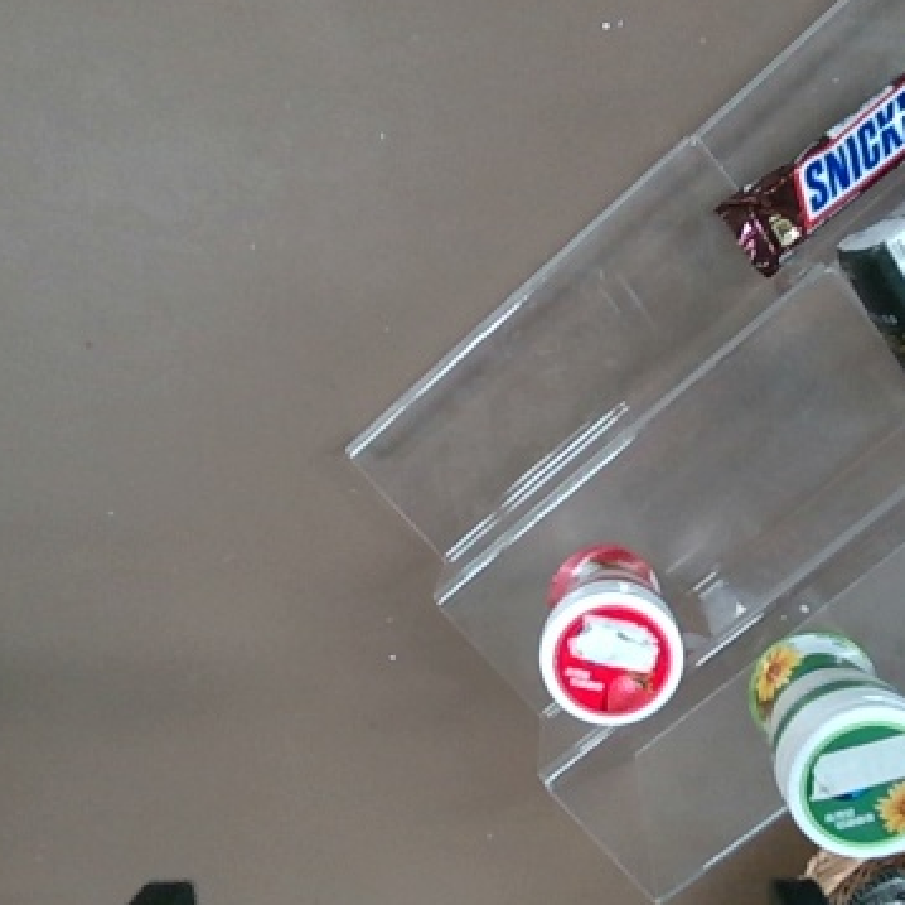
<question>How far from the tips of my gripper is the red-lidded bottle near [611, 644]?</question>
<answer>218 mm.</answer>
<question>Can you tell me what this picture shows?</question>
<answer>A clear tiered stand on a brownish surface holds a chocolate bar, a red and white container, a green and white container and a partly visible dark item.</answer>
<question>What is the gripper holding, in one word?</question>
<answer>Nothing</answer>
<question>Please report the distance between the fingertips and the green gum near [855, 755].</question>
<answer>190 mm.</answer>
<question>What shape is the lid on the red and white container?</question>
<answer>The lid is round.</answer>
